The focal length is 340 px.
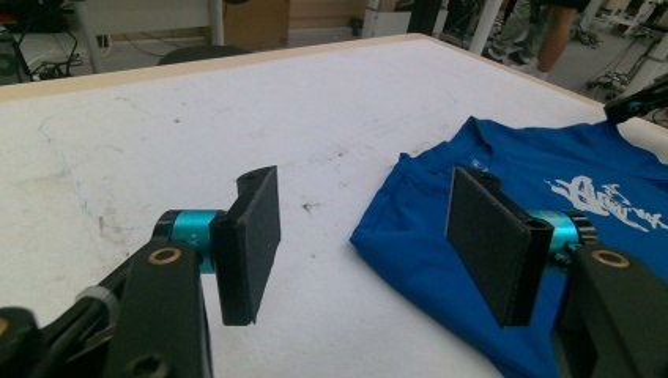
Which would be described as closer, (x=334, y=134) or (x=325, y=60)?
(x=334, y=134)

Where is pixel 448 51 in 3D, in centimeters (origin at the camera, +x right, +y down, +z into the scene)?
(20.5, -24.8, 61.2)

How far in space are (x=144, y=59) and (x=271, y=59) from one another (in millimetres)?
1829

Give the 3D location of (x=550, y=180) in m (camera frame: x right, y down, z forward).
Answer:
(0.202, -0.008, 0.317)

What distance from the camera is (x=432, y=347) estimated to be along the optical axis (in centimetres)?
17.7

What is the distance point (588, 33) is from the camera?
386.1 cm

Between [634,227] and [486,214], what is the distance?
283mm

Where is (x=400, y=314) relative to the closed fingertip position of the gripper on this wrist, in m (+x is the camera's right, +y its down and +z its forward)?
(0.027, 0.062, 0.076)

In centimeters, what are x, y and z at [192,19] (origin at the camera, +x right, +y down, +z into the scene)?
(-68.8, -82.5, 165.4)

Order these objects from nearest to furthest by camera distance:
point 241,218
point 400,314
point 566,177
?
point 241,218, point 400,314, point 566,177

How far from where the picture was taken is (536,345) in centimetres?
17.9

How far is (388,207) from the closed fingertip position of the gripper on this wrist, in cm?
14.0

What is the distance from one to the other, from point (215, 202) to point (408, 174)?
5.78 inches

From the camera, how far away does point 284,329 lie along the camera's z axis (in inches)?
6.79

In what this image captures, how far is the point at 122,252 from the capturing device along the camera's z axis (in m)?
0.193

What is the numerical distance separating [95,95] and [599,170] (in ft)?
1.637

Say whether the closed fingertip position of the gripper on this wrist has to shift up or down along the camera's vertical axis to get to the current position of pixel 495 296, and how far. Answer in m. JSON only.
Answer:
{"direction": "down", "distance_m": 0.019}

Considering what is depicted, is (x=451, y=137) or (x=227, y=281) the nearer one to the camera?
(x=227, y=281)

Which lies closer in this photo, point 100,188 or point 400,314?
point 400,314

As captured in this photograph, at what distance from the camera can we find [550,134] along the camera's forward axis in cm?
37.9

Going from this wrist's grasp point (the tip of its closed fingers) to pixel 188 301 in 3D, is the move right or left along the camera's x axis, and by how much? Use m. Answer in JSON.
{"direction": "left", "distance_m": 0.034}

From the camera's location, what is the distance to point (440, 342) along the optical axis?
0.179m

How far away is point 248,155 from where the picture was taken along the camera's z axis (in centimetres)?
28.2

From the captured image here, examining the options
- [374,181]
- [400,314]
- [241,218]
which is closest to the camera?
[241,218]

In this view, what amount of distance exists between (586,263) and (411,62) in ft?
1.696

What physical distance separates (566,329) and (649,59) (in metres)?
3.085

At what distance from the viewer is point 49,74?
148.0 cm
